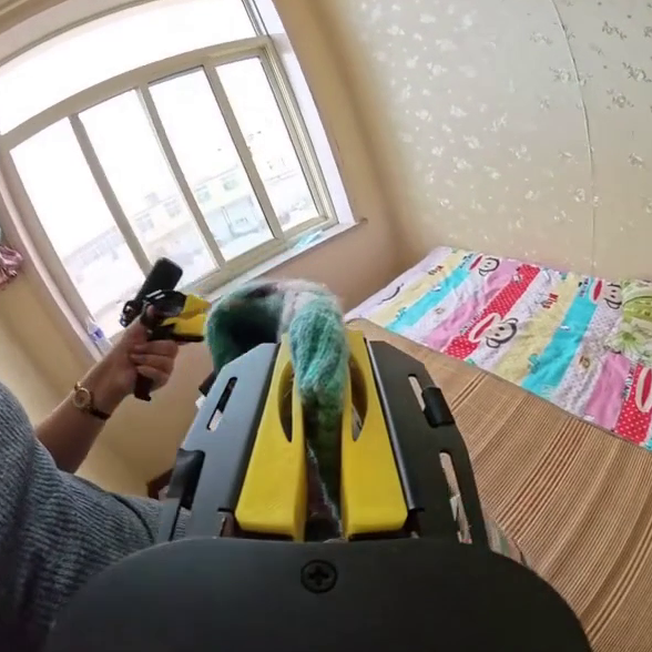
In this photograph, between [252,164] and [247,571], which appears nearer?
[247,571]

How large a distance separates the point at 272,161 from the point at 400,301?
4.032 feet

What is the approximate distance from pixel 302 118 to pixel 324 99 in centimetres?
19.6

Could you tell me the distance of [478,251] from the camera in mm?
1674

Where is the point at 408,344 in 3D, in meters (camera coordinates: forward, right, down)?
(1.260, 0.342, 0.075)

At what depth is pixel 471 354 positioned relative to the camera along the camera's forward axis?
109.1cm

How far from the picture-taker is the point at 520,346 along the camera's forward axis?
3.358 feet

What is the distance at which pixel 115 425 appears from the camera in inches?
60.74

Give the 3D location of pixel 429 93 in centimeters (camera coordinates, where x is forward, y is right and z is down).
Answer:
(131.1, 54.4, -120.6)

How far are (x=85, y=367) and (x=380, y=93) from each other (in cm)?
228.5

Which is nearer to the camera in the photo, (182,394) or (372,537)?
(372,537)

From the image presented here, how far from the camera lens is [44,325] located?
3.861 feet

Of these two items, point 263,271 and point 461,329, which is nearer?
point 461,329

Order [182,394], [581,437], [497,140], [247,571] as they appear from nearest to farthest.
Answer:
[247,571], [581,437], [497,140], [182,394]

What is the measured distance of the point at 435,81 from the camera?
124.0 centimetres

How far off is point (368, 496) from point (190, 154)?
1.985m

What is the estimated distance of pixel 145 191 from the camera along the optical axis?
1.482m

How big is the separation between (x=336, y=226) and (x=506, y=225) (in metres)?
1.087

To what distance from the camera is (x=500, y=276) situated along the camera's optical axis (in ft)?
4.635

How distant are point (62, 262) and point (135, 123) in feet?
2.829

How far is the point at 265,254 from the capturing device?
194.6 cm

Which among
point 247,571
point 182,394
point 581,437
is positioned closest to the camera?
point 247,571

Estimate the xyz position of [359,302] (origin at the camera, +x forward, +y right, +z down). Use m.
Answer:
(2.188, 0.240, -0.168)
